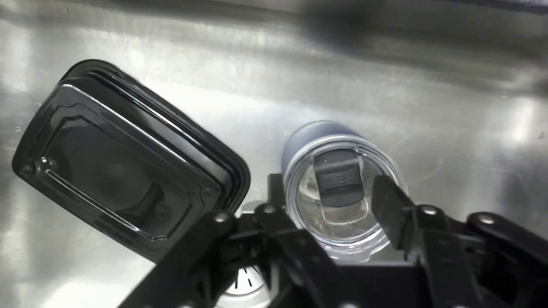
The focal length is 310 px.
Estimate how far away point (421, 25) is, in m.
0.301
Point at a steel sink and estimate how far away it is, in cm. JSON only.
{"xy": [462, 179], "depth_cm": 33.1}
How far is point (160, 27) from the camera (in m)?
0.307
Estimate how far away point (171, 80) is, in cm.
31.8
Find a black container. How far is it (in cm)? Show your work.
Pixel: (128, 158)
Edges: (92, 226), (174, 106)
Apparent span = sqrt((174 - 92)^2 + (226 - 106)^2) = 145 px
Actual span ≈ 13.9 cm
Depth = focal length * actual span / apparent span = 310 * 13.9 / 145 = 29.7 cm
